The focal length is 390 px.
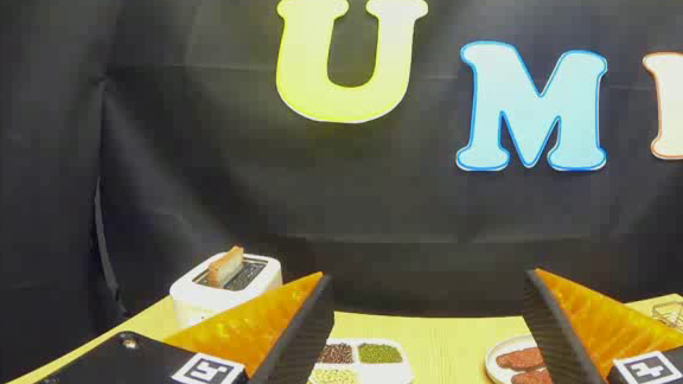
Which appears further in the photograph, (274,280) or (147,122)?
(147,122)

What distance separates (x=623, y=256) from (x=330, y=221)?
0.657m

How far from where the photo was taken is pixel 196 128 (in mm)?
816

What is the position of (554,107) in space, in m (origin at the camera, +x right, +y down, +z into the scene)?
(0.435, -0.192, 0.695)

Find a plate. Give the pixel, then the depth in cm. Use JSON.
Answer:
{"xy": [521, 369], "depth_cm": 46.0}

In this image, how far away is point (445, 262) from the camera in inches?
30.03

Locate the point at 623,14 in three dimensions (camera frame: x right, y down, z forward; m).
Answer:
(0.652, -0.464, 0.645)

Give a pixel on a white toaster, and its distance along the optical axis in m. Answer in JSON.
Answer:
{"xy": [225, 282], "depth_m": 0.585}

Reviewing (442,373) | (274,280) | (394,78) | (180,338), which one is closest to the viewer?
(180,338)

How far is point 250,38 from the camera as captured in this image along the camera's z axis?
78.0cm

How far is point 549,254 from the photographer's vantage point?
0.729m

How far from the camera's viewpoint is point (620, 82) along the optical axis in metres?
0.667

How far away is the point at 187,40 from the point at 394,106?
0.519 m

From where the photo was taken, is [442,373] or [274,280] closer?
[442,373]

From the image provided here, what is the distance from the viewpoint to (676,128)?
0.653 metres

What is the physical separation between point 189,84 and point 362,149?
432 millimetres

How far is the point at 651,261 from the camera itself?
696 mm

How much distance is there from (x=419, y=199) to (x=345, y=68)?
1.113 ft

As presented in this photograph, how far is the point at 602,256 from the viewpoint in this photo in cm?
71.3
